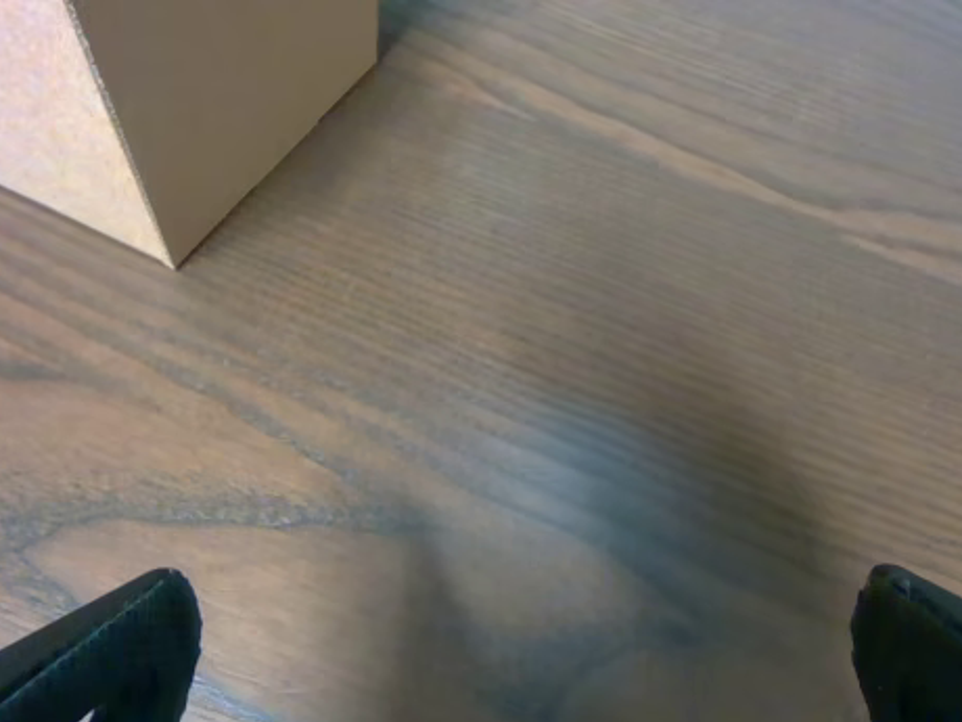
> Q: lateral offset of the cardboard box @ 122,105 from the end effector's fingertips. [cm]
Left 10.2 cm.
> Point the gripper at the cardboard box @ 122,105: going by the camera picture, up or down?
Up.
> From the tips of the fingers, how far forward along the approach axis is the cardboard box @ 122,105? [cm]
11.3 cm.
